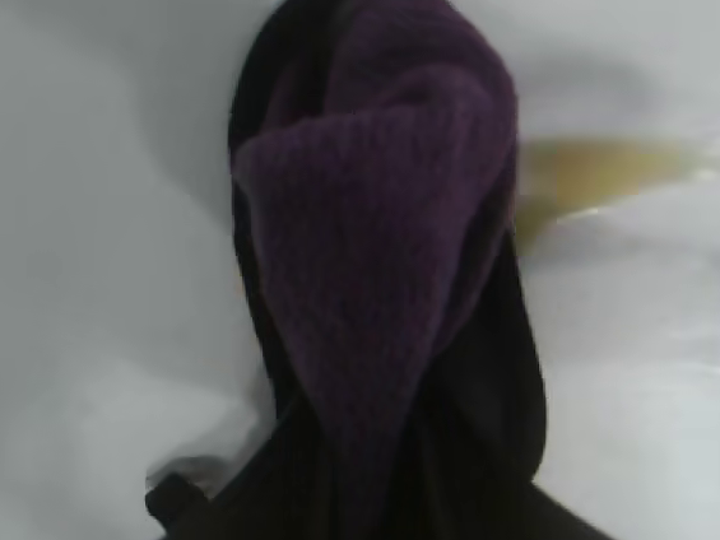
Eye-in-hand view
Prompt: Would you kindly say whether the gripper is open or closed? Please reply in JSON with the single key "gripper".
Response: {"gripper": "closed"}

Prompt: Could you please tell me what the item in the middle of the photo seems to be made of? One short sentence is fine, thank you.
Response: It seems to be made of soft, fuzzy fabric.

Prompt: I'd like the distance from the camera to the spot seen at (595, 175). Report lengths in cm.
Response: 11.8

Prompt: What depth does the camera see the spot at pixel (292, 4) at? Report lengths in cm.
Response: 11.5

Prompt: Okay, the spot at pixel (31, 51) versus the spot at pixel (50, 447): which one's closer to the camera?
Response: spot at pixel (31, 51)

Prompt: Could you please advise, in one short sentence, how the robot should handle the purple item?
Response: Keep a steady grip on it and lift it slowly so that it doesn't snag or slip.

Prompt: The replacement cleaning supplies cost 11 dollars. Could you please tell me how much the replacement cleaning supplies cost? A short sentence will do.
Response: The replacement cleaning supplies cost 11 dollars.

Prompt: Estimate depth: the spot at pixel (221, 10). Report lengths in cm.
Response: 11.9

